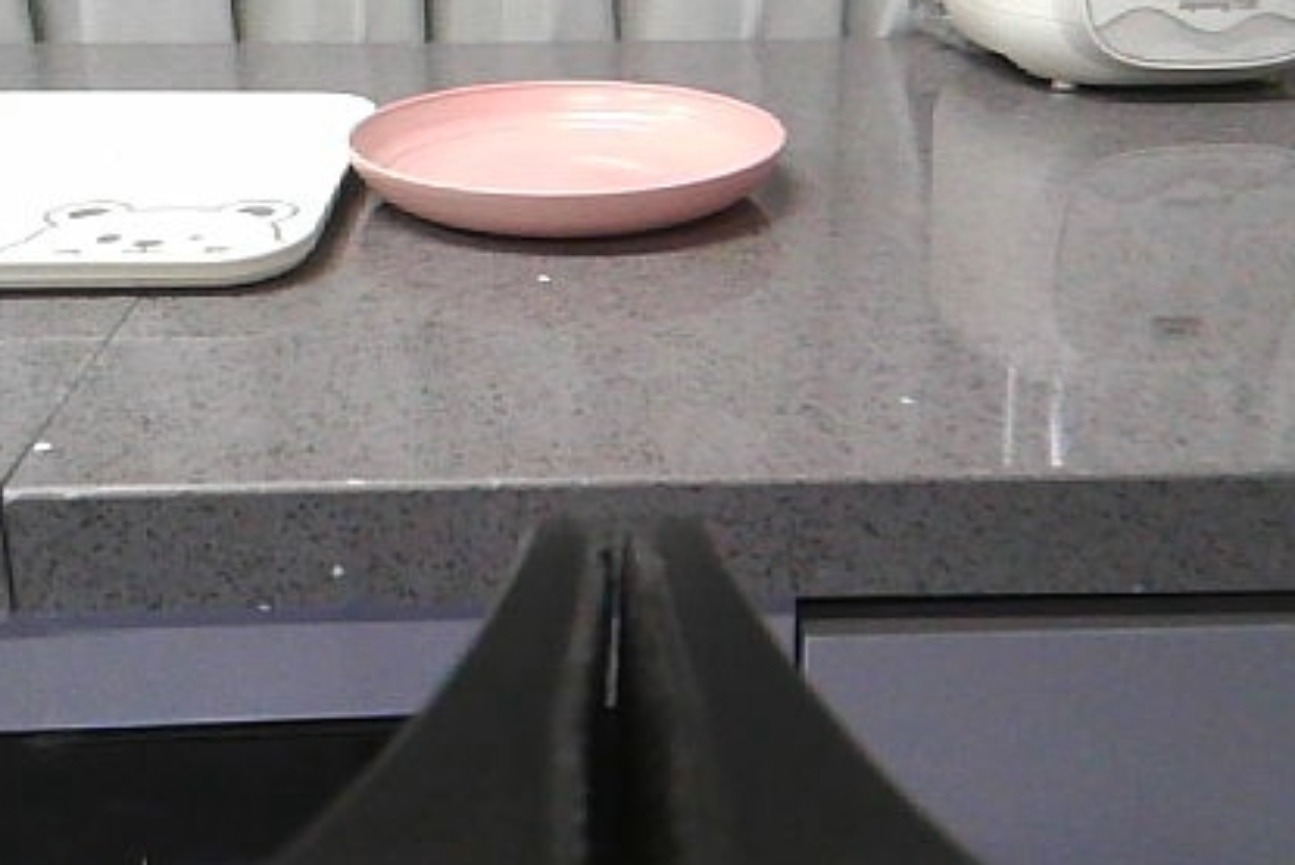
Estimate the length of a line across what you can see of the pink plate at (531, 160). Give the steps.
Physical span ≈ 18.0 cm
Endpoints: (354, 160), (778, 160)
Span in the image = 778 - 354 = 424 px
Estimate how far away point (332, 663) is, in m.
0.470
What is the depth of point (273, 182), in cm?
69.4
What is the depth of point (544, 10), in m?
1.048
